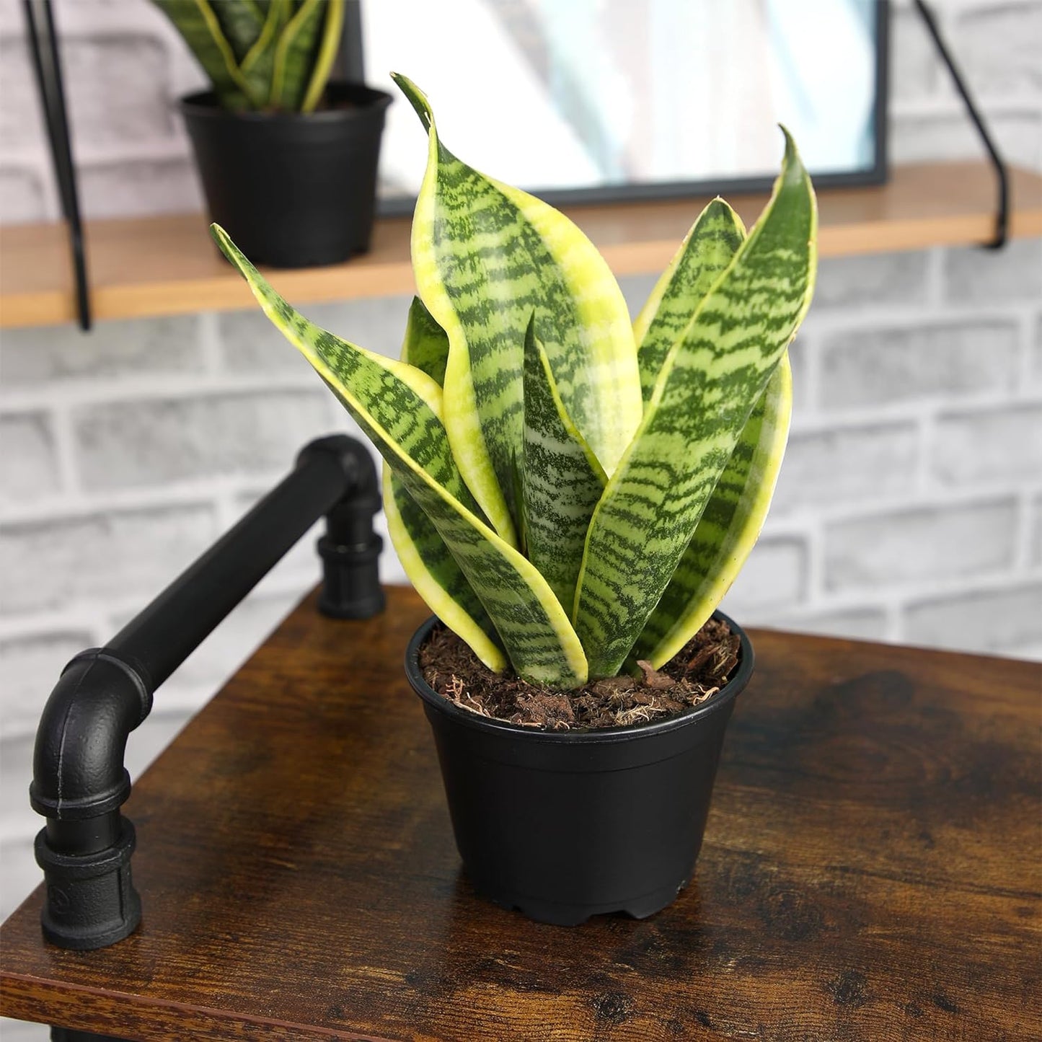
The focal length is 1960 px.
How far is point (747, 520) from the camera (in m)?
0.70
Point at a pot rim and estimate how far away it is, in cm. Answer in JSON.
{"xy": [590, 733], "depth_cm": 66.6}
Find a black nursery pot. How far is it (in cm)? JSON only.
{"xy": [577, 802], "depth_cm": 68.7}
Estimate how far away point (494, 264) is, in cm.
70.4
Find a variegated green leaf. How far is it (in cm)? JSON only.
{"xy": [695, 419], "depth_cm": 62.3}
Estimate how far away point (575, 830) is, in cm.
69.4
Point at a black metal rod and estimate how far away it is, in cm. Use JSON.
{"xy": [150, 660], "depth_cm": 72.7}
